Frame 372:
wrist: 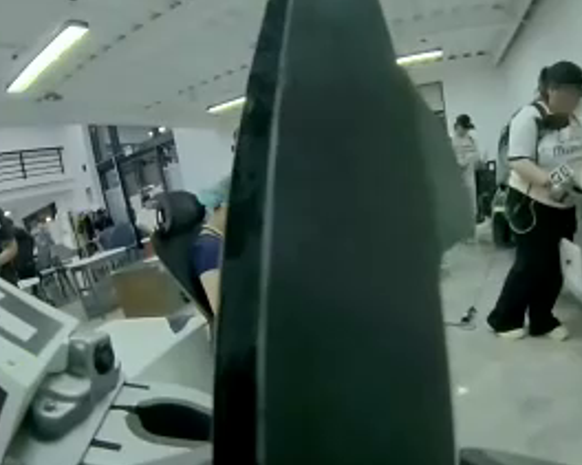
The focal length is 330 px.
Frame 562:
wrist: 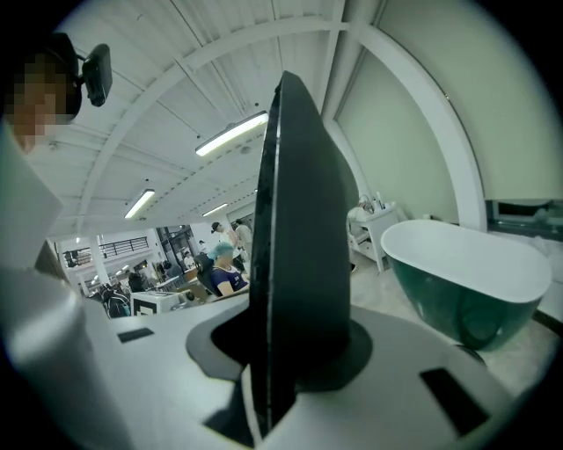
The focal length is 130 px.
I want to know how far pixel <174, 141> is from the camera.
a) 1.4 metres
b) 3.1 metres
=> a
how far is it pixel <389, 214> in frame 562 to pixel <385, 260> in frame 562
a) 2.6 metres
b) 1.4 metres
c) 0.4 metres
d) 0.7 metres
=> d
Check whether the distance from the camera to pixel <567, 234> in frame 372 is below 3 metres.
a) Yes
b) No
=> a
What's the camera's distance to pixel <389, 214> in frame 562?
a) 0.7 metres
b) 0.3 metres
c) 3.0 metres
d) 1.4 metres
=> d
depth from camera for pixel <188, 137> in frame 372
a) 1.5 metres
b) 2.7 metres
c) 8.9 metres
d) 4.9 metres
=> d
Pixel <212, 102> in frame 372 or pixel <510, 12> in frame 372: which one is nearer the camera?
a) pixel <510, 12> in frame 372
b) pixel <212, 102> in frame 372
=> a
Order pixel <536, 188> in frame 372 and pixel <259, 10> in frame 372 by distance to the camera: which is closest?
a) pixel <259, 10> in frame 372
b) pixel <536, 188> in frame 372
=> b
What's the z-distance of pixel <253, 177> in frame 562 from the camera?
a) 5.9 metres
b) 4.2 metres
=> b
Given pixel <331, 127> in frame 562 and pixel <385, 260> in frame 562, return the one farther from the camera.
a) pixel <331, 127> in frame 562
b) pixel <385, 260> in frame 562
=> a
